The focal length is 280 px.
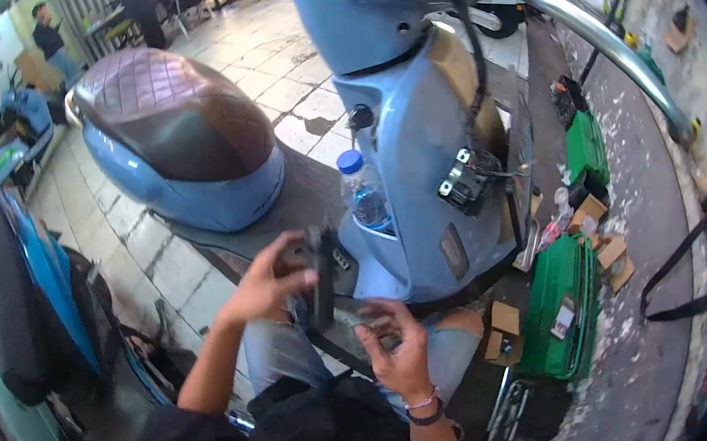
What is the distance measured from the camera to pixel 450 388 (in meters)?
0.469

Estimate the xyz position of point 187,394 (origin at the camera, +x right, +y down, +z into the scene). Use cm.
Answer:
(-25.5, 28.4, 31.5)

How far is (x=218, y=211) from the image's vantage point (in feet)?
2.186

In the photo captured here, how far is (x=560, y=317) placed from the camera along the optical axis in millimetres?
761

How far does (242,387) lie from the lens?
84.6cm

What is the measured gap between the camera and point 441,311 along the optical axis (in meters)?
0.601

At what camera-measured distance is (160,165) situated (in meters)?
0.537

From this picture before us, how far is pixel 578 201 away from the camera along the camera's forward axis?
1.124 m

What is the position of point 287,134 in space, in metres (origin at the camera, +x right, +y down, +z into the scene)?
(-0.368, -0.487, 1.476)

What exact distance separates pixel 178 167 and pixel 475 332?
0.749m

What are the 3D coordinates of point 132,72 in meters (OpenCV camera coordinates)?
(-0.612, -0.412, 0.501)

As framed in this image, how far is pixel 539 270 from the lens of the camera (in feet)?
3.199

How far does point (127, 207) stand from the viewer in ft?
4.152

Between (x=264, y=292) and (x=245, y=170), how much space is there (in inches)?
14.99

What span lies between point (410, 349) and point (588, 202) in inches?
56.83

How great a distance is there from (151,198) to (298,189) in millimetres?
462

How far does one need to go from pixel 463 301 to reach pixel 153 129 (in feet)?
3.757
